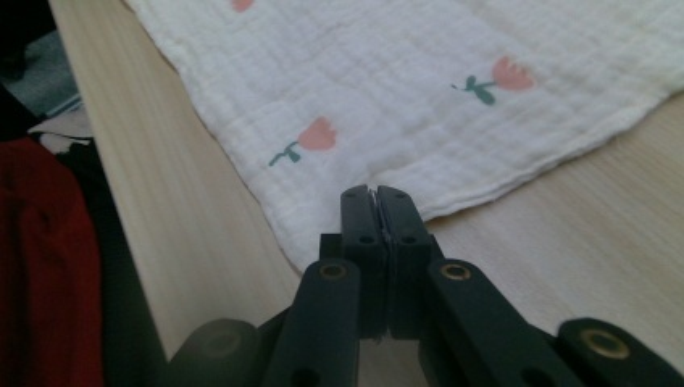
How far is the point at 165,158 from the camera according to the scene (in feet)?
0.484

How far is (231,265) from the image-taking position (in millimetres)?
122

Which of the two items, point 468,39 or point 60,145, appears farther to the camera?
point 60,145

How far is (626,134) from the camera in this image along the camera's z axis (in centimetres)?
11.4

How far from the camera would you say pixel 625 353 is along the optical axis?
51 mm

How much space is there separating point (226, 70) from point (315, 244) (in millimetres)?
101

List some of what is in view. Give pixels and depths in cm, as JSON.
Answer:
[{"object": "cloth", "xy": [450, 89], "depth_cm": 13.4}]

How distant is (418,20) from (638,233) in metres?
0.111

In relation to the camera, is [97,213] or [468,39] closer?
[468,39]

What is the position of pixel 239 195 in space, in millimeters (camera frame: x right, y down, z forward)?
(-38, 1, 133)

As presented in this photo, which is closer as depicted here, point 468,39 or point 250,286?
point 250,286

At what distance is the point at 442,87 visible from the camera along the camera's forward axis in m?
0.135

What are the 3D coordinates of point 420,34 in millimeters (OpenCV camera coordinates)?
(33, -67, 147)

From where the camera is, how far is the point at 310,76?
0.151m

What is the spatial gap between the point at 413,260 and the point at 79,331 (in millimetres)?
189

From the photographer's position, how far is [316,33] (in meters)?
0.161

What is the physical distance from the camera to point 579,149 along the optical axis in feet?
0.374
